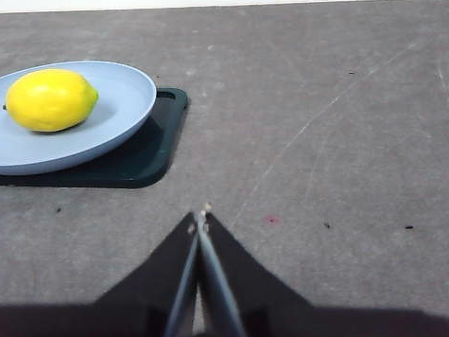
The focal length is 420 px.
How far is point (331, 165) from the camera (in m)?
0.350
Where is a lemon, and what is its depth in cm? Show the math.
Position in the image: (51, 99)
Endpoints: (6, 100), (96, 100)
Size in the image = 96 − 6 = 90 px
Actual size ≈ 7.8 cm
Depth = focal length × actual size / size in the image = 420 × 7.8 / 90 = 36.4 cm
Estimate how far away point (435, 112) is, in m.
0.406
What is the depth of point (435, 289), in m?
0.246
